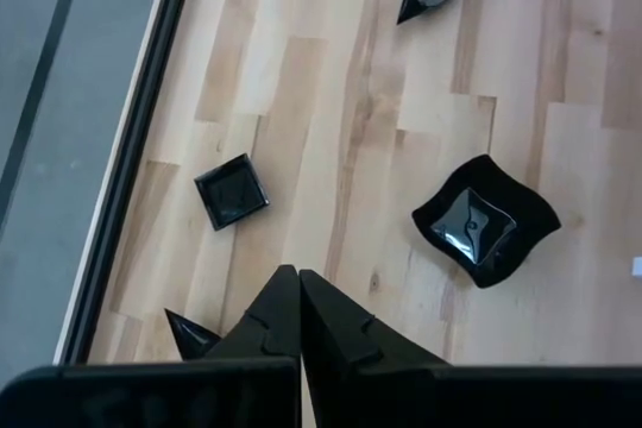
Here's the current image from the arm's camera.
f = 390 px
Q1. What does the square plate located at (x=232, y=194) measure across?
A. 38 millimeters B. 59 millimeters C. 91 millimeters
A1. B

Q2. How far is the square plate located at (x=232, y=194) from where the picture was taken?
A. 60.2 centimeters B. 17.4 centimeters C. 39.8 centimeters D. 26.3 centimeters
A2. C

